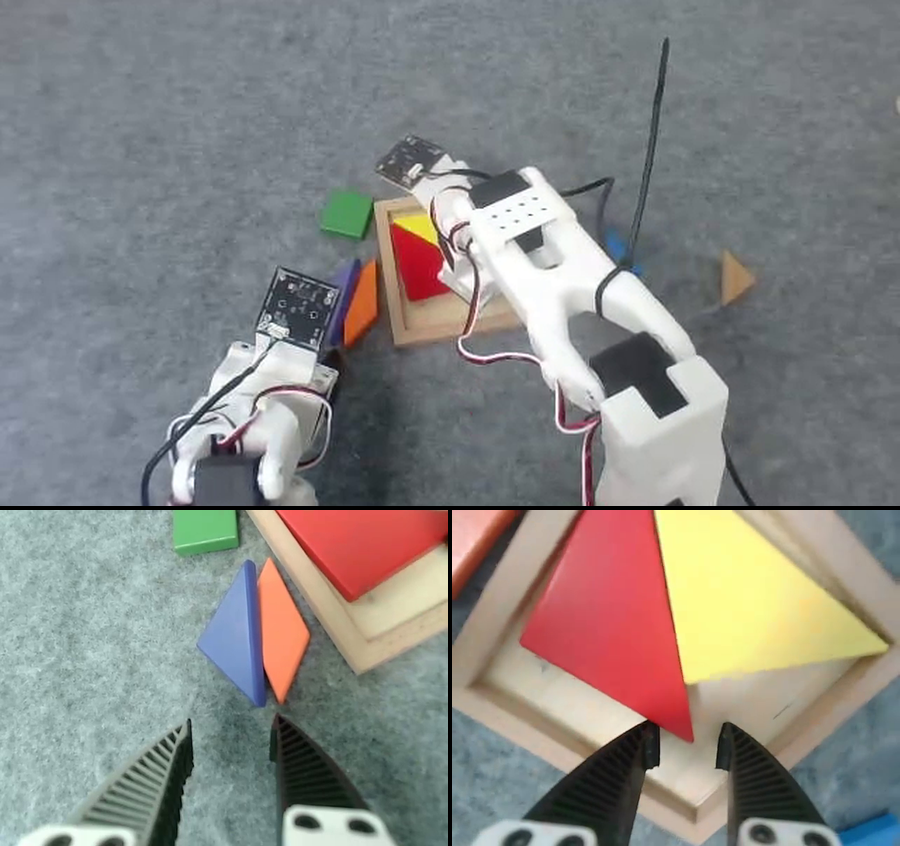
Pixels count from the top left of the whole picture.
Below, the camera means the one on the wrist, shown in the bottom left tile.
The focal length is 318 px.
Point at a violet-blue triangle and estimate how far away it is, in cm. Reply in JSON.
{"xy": [234, 642], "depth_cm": 13.7}
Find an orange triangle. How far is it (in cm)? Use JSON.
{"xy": [280, 636], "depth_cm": 13.6}
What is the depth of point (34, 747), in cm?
16.5
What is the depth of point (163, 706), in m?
0.158
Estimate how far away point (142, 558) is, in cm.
17.6
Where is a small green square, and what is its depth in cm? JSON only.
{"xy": [205, 527], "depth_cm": 16.4}
